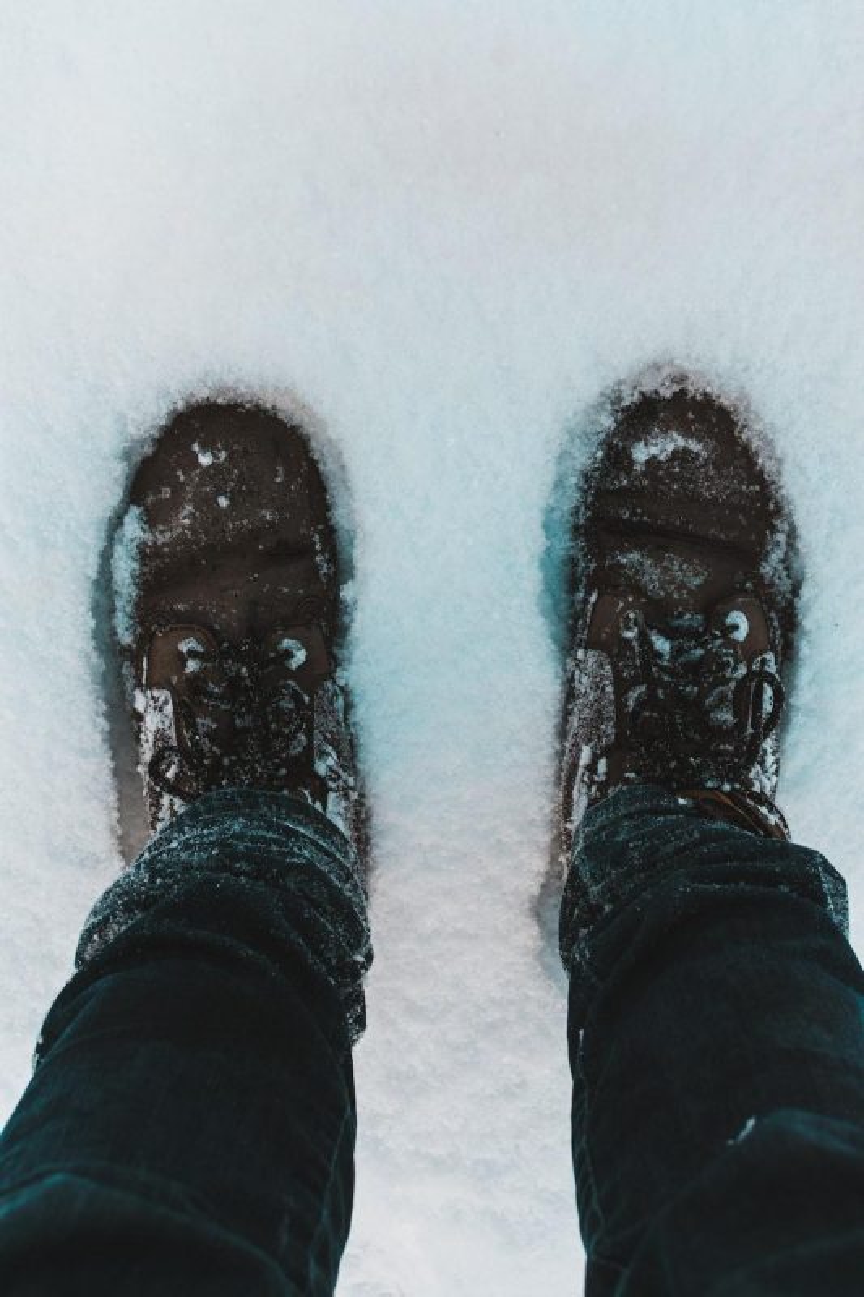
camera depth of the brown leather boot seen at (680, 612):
62.1 centimeters
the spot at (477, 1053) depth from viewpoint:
66.3 centimeters
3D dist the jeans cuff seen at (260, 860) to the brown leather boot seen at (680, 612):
24.9 centimeters
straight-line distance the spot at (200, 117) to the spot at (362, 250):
9.8 centimeters
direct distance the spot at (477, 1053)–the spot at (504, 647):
22.2 centimeters
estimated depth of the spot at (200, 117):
58.6 centimeters
